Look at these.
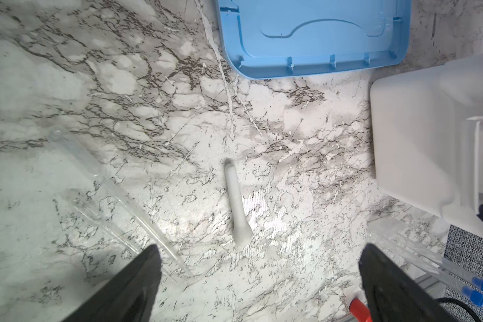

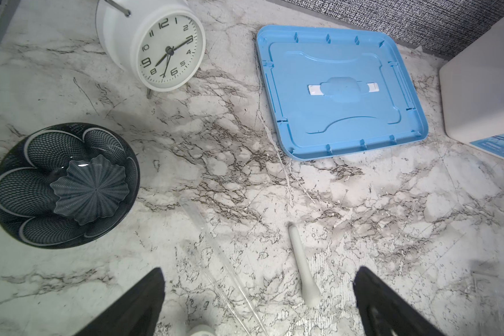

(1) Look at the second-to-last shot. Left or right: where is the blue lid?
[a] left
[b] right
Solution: b
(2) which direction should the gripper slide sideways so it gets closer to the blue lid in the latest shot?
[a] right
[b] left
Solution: a
